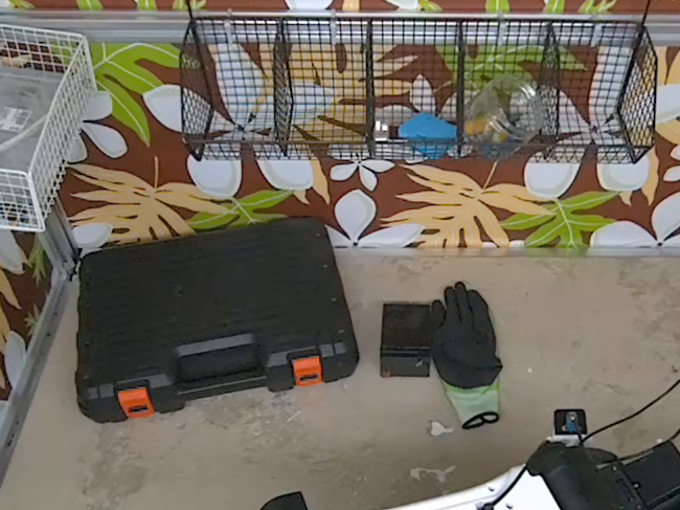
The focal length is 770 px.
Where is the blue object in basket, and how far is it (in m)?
(433, 137), 0.954 m
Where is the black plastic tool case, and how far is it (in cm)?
(223, 310), 108.5 cm
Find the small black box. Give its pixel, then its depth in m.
(408, 334), 1.093 m
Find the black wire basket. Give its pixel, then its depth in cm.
(282, 76), 98.5 cm
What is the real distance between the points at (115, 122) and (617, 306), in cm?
78.1
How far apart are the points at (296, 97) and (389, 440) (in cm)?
47.0
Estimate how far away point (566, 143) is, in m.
1.09
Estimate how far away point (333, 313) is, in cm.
108.2
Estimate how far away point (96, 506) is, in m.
0.96
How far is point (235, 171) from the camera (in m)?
1.15
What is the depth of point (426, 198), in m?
1.19
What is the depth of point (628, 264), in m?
1.22
